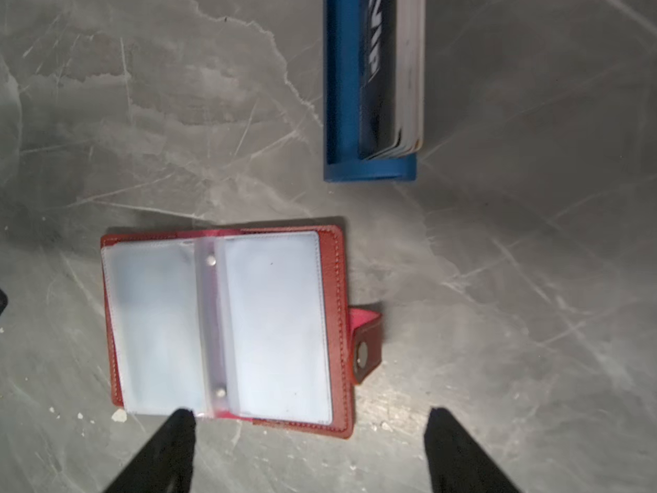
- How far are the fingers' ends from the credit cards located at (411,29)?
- 11.5 cm
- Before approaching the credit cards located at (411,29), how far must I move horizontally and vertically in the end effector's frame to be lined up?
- 3.5 cm right, then 9.0 cm up
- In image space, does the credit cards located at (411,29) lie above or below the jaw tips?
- above
